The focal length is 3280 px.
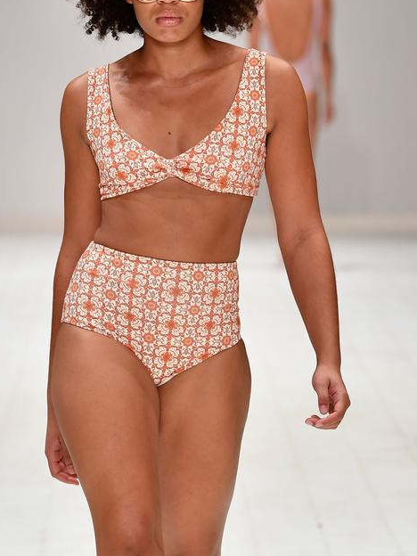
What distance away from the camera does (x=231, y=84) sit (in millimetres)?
5071

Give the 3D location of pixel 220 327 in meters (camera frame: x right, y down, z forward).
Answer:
(0.02, 0.08, 5.13)

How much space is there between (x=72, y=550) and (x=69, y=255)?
10.2ft

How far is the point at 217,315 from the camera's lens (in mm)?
5117

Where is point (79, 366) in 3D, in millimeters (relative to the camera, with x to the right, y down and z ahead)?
(-195, 134, 4958)

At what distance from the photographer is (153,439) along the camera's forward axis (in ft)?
16.2

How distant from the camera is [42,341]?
14700 millimetres

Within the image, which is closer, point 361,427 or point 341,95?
point 361,427

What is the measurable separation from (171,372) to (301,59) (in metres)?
15.0

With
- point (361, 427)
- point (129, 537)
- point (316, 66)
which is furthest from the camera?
point (316, 66)

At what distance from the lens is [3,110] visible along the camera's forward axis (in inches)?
953

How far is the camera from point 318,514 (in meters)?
9.08

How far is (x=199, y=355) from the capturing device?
5089mm

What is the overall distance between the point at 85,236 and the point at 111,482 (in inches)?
25.7

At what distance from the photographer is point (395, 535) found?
864 centimetres

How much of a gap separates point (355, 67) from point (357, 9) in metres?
0.44

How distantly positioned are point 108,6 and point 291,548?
338cm

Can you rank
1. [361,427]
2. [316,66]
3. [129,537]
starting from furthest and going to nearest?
[316,66]
[361,427]
[129,537]

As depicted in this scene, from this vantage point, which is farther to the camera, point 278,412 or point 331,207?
point 331,207

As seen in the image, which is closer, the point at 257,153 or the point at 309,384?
the point at 257,153

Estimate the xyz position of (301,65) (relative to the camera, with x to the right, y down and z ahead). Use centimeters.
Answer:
(56, -129, 1987)

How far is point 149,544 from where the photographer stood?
4.68 m

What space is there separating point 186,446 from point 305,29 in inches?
587
